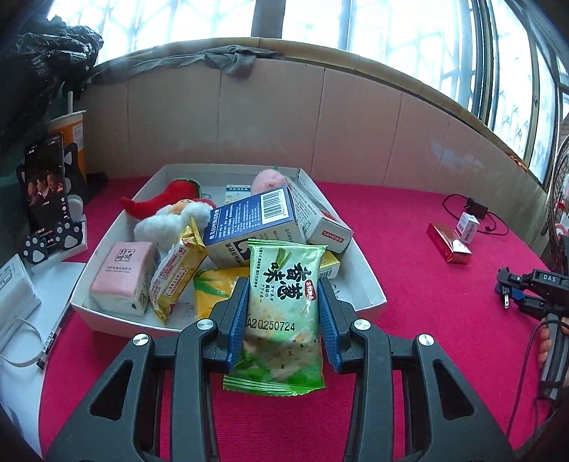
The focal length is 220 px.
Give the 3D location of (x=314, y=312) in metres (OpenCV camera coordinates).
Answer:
(0.017, 0.039, 0.103)

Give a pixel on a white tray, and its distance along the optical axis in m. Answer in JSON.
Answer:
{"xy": [366, 280], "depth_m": 0.182}

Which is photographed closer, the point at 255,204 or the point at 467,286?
the point at 255,204

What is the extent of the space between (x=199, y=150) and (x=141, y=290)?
1.062 feet

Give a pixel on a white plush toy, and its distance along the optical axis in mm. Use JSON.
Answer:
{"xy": [166, 221], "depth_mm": 171}

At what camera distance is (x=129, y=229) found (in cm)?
21.7

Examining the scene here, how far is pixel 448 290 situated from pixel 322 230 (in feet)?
0.631

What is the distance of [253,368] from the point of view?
9.1 cm

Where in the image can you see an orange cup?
[69, 129]

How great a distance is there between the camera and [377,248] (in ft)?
0.922

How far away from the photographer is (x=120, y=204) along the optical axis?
11.67 inches

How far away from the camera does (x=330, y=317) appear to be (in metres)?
0.086

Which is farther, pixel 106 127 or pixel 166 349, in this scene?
pixel 106 127

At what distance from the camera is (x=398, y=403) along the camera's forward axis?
11.1 centimetres

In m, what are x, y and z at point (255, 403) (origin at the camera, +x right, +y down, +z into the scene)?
(-0.017, 0.114, 0.114)

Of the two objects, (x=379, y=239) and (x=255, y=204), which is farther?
(x=379, y=239)

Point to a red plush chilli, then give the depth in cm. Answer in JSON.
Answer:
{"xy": [156, 200], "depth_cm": 23.9}

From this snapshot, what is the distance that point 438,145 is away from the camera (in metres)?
0.458

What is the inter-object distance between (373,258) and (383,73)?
0.441m

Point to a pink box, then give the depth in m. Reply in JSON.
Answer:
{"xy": [122, 273], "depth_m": 0.149}

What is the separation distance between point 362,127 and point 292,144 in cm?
16.3

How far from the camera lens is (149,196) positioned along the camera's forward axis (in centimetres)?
28.0

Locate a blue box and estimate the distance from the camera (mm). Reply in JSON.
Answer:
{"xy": [252, 227], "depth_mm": 168}
